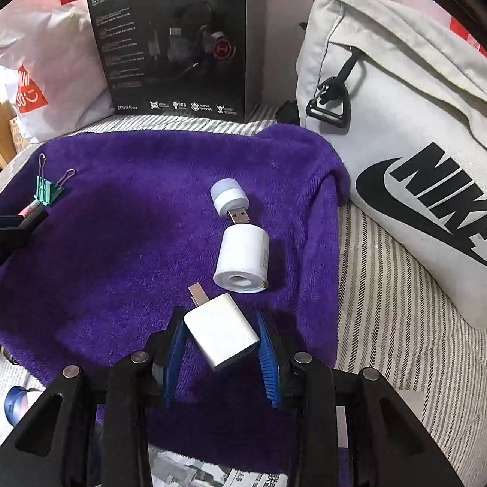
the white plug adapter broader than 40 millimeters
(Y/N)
N
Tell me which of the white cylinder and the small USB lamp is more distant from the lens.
the small USB lamp
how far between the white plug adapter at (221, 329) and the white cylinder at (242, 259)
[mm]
38 millimeters
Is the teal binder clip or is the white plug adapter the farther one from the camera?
the teal binder clip
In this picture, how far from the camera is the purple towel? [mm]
159 millimeters
